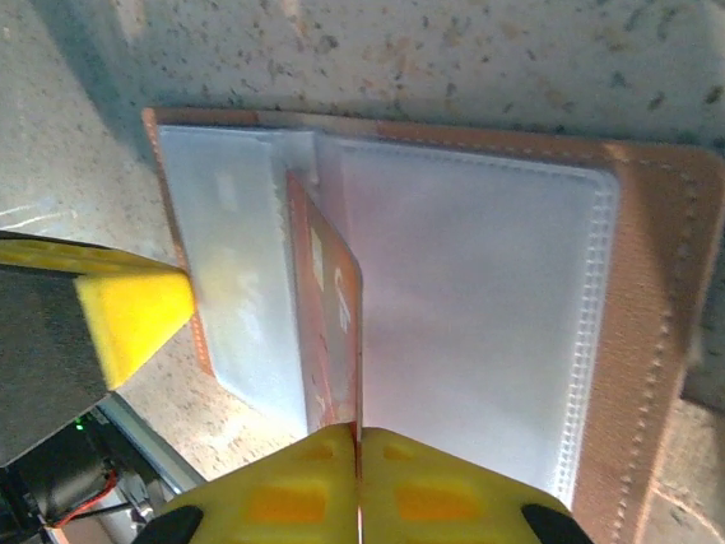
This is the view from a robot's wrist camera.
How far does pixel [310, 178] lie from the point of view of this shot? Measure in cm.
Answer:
Close to 12 cm.
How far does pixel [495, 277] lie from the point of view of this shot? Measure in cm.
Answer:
Close to 9 cm.
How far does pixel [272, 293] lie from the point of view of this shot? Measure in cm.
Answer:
Close to 14 cm.
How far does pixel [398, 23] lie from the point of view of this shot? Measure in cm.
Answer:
Close to 9 cm.
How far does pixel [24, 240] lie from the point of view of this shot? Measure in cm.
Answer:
Close to 16 cm.
